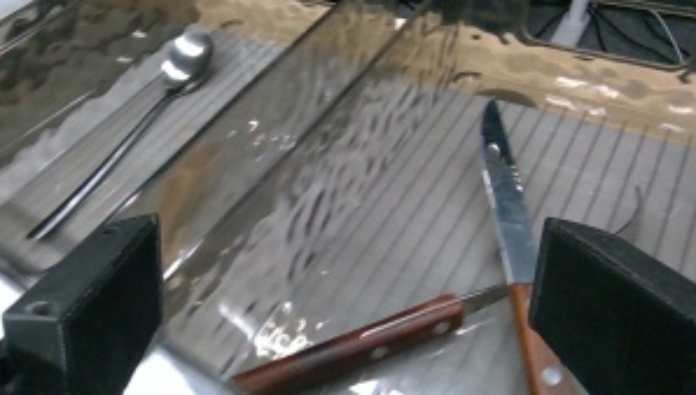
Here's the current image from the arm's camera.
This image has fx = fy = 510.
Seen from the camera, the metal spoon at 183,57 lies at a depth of 33 cm.
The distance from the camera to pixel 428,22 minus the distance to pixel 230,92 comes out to -8 cm.
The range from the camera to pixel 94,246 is 8 cm.
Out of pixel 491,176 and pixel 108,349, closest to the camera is pixel 108,349.
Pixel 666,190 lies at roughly 26 cm from the camera.
